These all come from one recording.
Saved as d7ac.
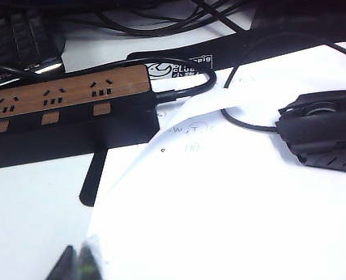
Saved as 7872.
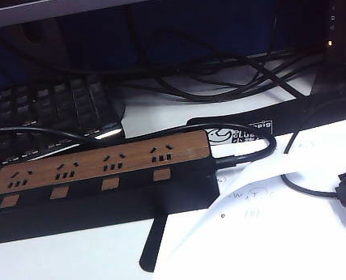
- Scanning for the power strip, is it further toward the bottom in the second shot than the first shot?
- Yes.
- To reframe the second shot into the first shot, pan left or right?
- Right.
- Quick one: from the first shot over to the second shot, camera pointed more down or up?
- Up.
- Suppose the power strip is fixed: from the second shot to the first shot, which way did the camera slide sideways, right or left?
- Right.
